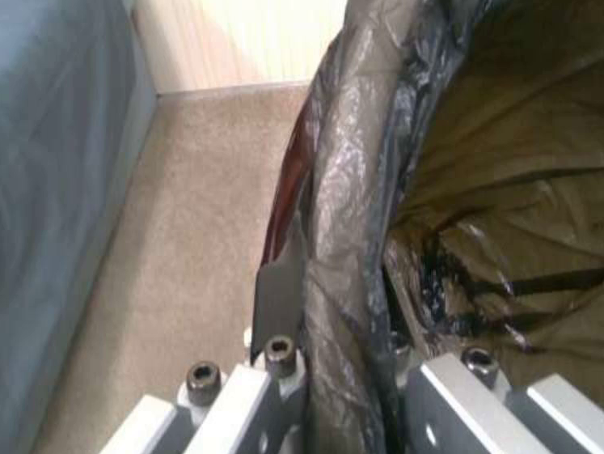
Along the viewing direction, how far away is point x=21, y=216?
17.0 inches
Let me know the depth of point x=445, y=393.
3.3 inches
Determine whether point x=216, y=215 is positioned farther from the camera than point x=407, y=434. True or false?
true
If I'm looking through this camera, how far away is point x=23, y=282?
16.9 inches
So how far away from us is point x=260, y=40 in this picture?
31.9 inches
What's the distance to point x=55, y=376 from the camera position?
20.7 inches
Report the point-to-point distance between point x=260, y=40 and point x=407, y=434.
31.1 inches
